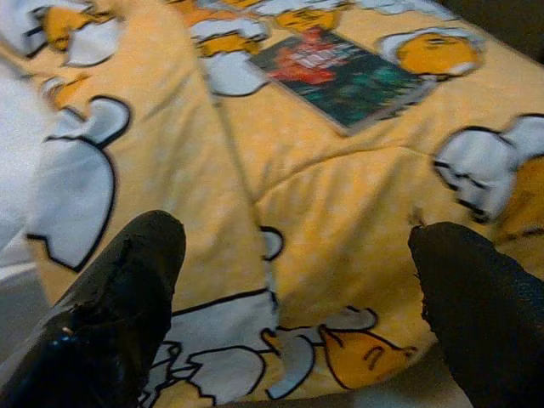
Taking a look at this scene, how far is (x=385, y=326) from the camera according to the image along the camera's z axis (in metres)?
0.483

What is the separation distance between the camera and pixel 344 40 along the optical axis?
491mm

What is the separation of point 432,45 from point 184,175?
1.367 ft

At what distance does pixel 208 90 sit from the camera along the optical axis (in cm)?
34.0

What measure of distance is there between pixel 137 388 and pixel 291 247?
29.5 centimetres

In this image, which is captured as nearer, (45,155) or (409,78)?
(45,155)

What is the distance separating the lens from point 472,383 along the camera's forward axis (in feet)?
0.238

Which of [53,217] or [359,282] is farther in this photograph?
[359,282]

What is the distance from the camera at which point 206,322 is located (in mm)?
334

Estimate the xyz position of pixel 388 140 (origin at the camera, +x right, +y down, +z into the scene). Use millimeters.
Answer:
(127, -67, 377)

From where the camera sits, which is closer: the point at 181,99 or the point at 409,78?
the point at 181,99

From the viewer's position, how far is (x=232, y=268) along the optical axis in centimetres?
32.6

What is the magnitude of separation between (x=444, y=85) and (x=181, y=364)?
449 mm

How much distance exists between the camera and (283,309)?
36.7 centimetres

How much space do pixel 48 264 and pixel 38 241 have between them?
0.075 feet

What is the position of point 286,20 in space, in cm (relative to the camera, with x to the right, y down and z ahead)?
(2.2, -29.9, 56.7)

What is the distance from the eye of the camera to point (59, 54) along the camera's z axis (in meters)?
0.449
